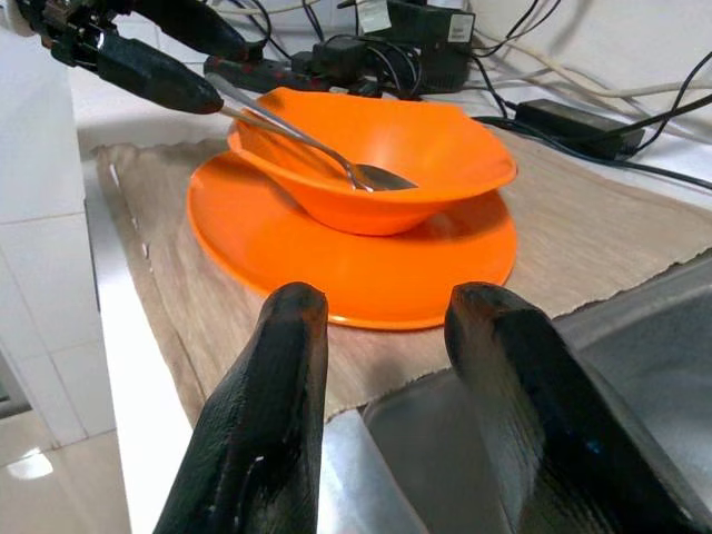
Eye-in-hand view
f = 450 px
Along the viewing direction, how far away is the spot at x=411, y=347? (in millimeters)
208
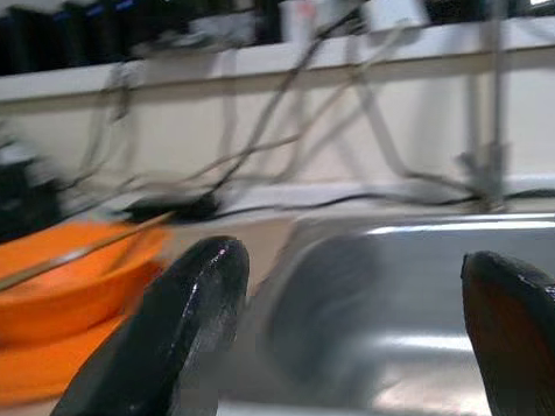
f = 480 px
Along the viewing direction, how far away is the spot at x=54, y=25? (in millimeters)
827
